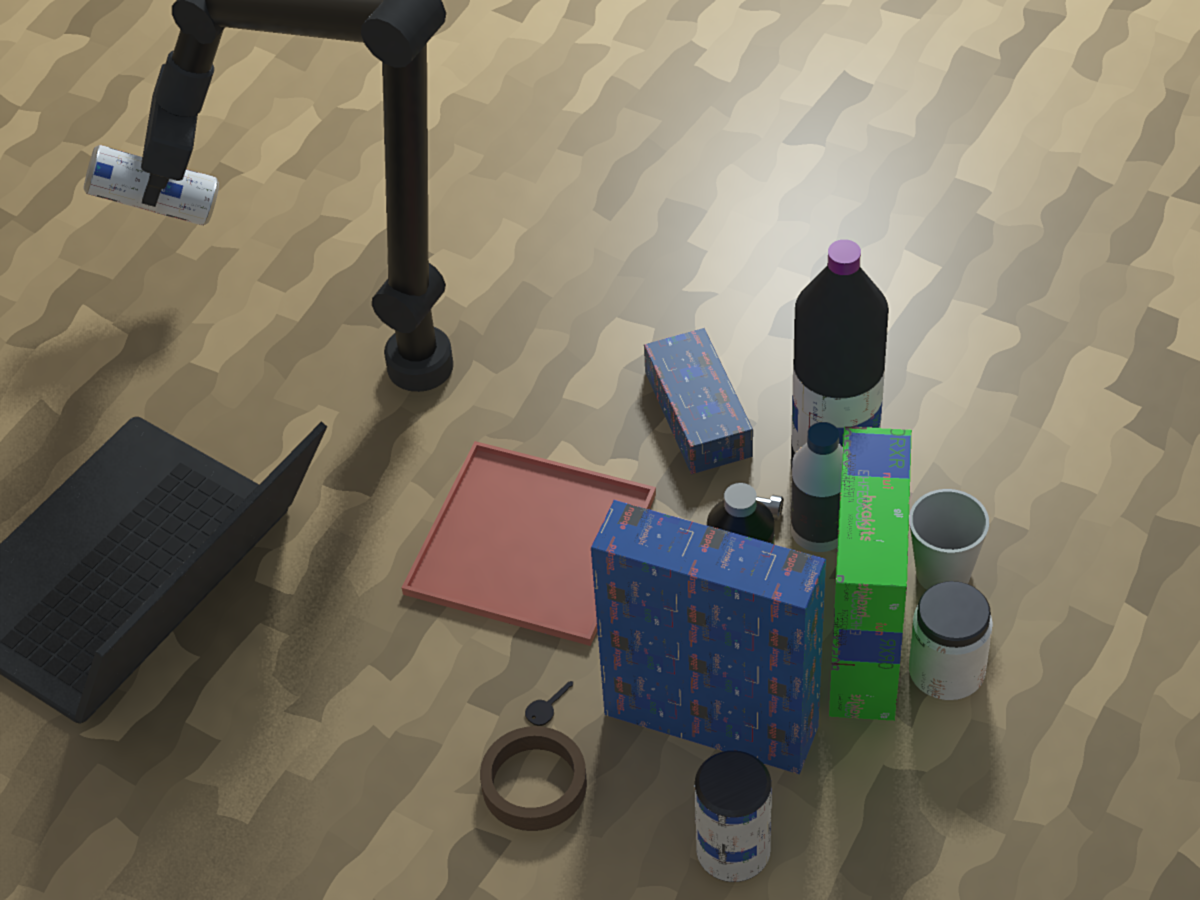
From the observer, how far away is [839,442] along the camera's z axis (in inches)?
91.25

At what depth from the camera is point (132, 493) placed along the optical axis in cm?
241.7

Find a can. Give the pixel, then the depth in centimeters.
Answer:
(733, 815), 203.0 centimeters

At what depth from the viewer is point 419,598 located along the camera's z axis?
2.332 m

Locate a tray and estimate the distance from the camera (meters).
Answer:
(520, 541), 2.368 meters

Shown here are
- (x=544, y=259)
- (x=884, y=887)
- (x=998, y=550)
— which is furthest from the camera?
(x=544, y=259)

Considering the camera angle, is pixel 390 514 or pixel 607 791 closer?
pixel 607 791

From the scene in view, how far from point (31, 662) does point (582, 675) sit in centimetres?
53.0

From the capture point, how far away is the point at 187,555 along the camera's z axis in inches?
93.05

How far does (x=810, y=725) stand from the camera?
7.128ft

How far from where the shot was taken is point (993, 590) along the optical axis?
2.308 m

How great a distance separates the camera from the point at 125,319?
2.585m

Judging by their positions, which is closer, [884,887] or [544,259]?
[884,887]

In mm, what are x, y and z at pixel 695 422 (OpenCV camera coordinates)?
(96, -28, 2399)

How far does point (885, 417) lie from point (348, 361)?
0.569m

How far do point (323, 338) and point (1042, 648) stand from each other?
0.831 metres

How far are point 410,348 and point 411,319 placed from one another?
6.4 centimetres

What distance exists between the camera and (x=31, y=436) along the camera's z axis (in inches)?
97.90

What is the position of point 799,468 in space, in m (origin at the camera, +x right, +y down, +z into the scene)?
(0.190, 0.018, 2.272)
